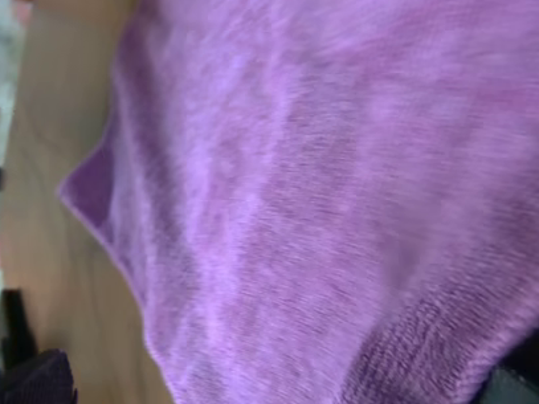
Q1. What's the left-right, up-down, front-back correction to get the jaws on the purple cloth at <370, 172>? Use centimetres. Roughly is fine.
A1. right by 3 cm; up by 3 cm; forward by 5 cm

